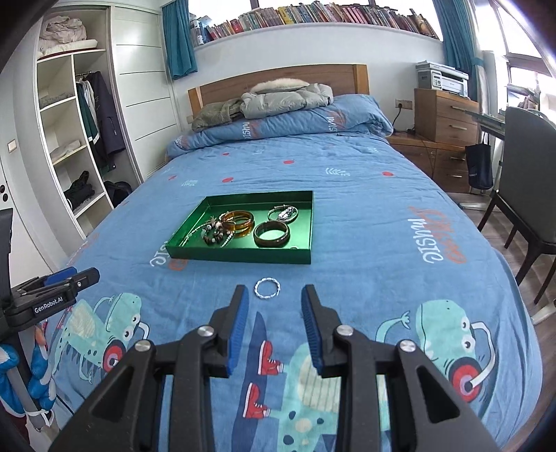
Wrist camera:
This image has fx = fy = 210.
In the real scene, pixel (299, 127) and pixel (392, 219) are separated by 1.011 metres, point to point.
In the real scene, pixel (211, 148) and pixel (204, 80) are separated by 0.898 metres, point to point.
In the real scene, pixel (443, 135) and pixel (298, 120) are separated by 1.146 metres, point to point.
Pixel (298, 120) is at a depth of 1.198 metres.
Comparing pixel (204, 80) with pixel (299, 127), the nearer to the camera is pixel (299, 127).
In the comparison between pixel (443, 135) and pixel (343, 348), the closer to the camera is pixel (343, 348).
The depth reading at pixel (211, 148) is 1.304 metres.
